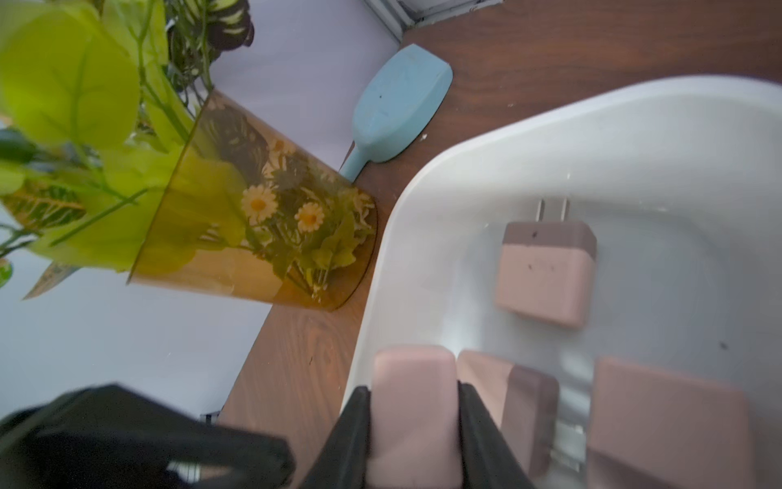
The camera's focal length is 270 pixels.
Distance, please: fingertips to the pink plug at pixel (x=413, y=445). Give it in centimeters.
1.6 centimetres

